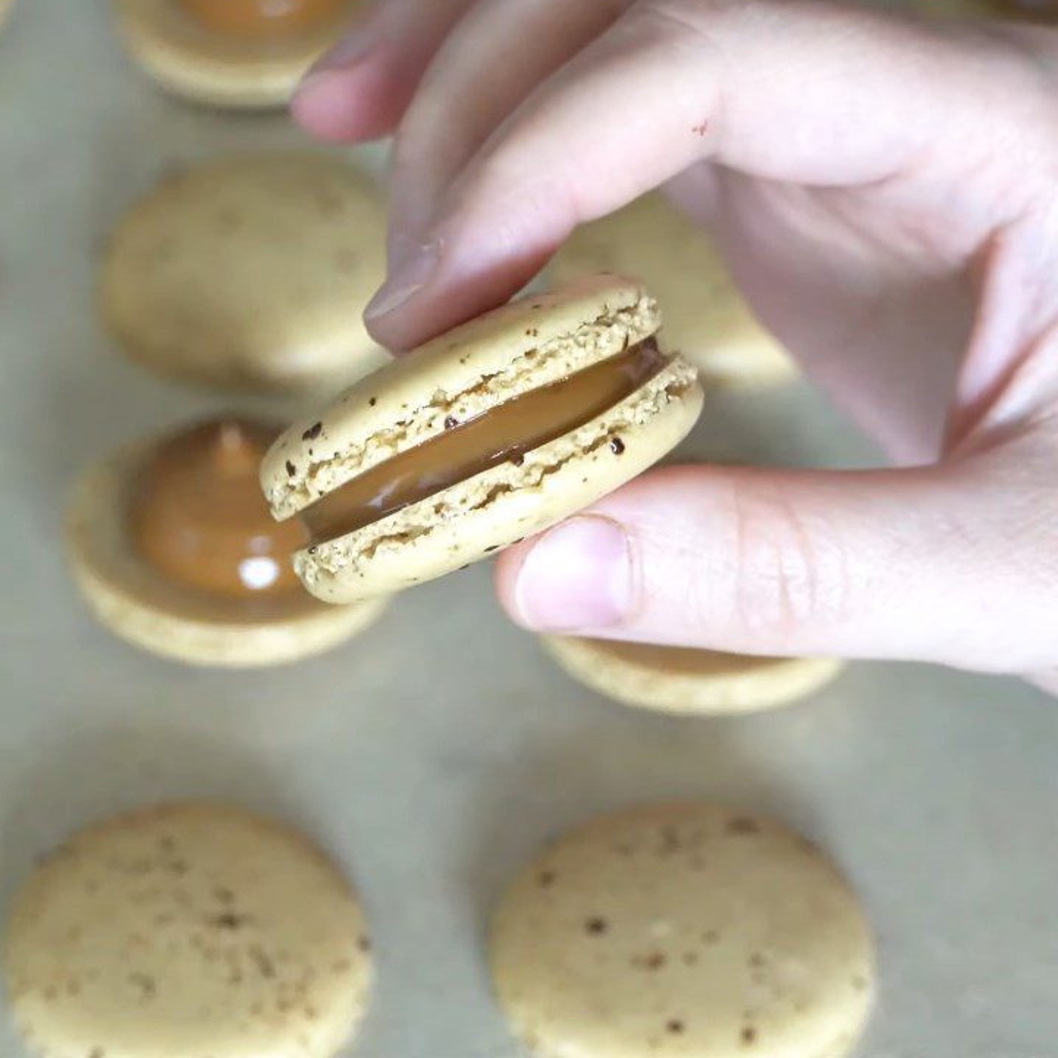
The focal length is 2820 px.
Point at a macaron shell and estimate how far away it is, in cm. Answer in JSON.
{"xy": [506, 496], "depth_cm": 29.2}
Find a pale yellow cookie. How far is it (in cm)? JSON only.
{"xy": [688, 677], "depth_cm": 38.9}
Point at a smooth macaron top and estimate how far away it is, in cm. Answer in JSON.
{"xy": [458, 385], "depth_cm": 29.4}
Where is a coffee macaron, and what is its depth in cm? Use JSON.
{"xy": [479, 439], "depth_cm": 29.7}
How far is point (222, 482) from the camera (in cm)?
39.1
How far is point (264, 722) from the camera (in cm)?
39.3
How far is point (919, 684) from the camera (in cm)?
40.3
